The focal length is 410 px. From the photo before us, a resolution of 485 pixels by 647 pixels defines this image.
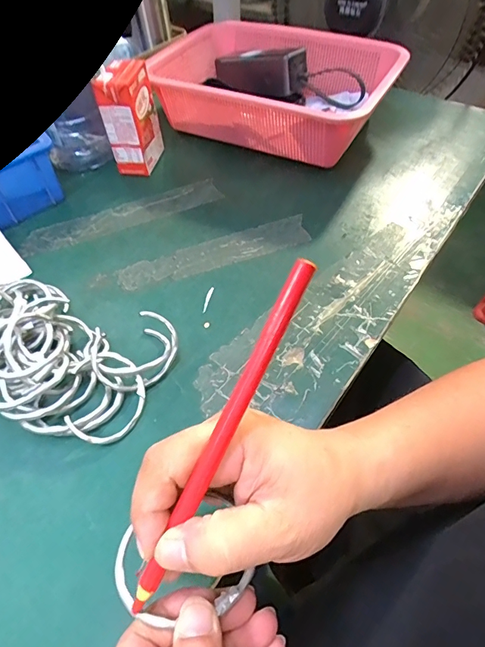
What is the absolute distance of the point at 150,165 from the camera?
50.8cm

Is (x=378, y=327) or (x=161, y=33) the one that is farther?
(x=161, y=33)

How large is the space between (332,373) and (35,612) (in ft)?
0.818

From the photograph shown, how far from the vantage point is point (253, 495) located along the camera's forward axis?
17.9cm

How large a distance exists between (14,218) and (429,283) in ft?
4.076

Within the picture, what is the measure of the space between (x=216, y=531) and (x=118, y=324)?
242 millimetres

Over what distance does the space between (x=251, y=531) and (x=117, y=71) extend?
0.468 meters

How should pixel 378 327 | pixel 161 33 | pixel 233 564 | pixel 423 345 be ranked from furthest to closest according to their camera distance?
pixel 423 345, pixel 161 33, pixel 378 327, pixel 233 564

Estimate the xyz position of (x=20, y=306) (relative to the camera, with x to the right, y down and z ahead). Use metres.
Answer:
(-0.181, -0.014, 0.334)

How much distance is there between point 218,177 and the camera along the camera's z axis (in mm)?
502

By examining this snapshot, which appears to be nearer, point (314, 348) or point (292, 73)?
point (314, 348)

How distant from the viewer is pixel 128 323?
0.366m

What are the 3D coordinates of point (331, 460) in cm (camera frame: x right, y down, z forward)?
(4.1, 6.3, 19.0)

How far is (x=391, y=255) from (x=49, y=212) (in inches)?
14.95

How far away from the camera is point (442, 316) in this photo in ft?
4.150

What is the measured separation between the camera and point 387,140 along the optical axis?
541 millimetres

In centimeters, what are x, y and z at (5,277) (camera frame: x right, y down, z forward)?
(-22.9, -4.5, 39.4)

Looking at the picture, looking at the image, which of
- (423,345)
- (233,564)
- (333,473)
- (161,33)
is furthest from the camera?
(423,345)

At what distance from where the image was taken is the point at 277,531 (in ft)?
0.546

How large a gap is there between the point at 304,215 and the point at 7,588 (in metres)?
0.404

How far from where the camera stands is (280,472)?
0.175m

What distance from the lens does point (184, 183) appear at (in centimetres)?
49.8

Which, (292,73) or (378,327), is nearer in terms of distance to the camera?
(378,327)
